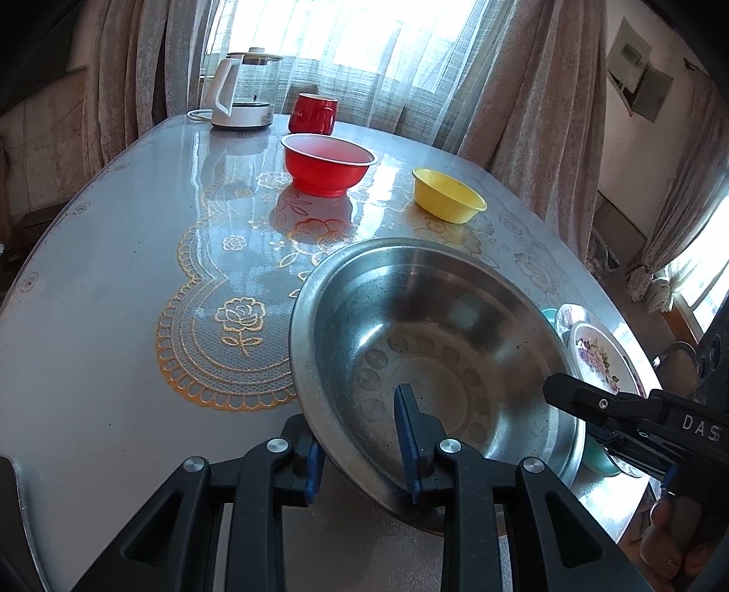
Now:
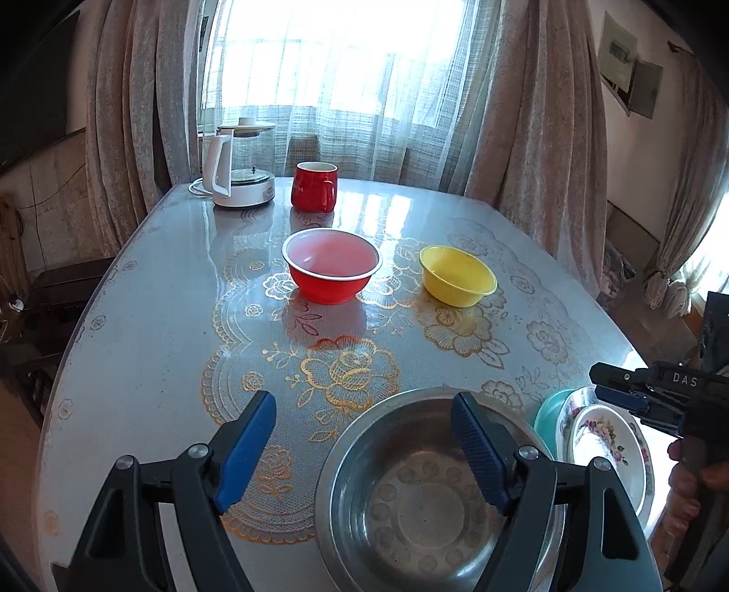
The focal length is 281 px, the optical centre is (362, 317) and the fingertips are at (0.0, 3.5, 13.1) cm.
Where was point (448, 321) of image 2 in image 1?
[437, 229]
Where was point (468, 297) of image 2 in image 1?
[458, 210]
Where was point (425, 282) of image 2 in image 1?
[416, 197]
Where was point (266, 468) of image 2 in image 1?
[235, 319]
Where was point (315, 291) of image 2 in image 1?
[309, 176]
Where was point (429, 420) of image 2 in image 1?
[422, 276]
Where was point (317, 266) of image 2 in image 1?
[314, 153]
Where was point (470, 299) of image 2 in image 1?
[460, 214]
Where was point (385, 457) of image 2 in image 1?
[374, 316]
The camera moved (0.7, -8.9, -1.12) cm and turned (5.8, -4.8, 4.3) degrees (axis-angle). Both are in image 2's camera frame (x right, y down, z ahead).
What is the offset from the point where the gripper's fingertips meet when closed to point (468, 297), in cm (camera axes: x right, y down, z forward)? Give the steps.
In image 1: (458, 210)
Lens distortion: too large to triangulate
Depth ≈ 33.7 cm
Right of the camera ≈ 13.4 cm
Down from the camera ≈ -2.6 cm
Offset = (right, down, depth) - fingertips = (13.4, -2.6, 33.7) - (0.0, 3.5, 13.1) = (13.4, -6.1, 20.6) cm
Would closing now pinch that exact spot? no
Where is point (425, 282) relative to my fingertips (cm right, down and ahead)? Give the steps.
In image 1: (416, 197)
Lens distortion: too large to triangulate
Depth ≈ 36.9 cm
Right of the camera ≈ 8.6 cm
Down from the camera ≈ -4.8 cm
Offset = (right, down, depth) - fingertips = (8.6, -4.8, 36.9) - (0.0, 3.5, 13.1) = (8.6, -8.3, 23.8) cm
Would closing now pinch that exact spot? no
